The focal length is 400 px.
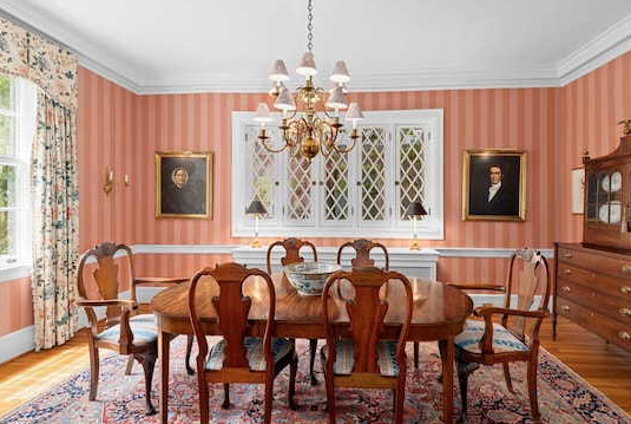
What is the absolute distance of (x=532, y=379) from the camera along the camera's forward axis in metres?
2.35

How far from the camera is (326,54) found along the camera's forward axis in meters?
4.35

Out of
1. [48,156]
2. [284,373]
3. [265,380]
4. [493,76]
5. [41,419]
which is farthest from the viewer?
[493,76]

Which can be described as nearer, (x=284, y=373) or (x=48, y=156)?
(x=284, y=373)

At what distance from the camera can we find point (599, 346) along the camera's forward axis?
3619 millimetres

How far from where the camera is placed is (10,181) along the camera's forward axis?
3638 mm

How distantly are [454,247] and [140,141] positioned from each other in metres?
4.28

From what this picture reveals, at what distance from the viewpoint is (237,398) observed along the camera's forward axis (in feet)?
8.89

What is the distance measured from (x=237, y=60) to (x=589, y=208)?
401 centimetres

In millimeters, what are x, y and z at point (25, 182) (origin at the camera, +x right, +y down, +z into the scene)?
(-2630, -269, 3727)

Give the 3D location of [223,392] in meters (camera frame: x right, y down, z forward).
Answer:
(-0.64, 1.25, 2.79)

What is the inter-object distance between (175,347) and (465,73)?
4353 mm

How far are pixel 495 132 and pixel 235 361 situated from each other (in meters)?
4.15

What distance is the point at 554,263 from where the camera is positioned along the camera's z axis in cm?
377

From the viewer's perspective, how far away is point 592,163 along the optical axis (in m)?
3.64

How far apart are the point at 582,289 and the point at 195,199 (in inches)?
174

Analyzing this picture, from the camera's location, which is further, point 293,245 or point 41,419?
point 293,245

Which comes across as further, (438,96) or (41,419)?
(438,96)

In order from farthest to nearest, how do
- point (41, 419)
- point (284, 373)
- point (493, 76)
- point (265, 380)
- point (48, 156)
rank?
point (493, 76) → point (48, 156) → point (284, 373) → point (41, 419) → point (265, 380)

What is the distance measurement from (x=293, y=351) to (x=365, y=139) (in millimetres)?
3184

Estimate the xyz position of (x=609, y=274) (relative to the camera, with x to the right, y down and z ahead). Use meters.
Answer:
(2.29, 0.49, 2.98)

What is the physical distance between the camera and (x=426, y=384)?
113 inches

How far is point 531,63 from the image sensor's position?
4496mm
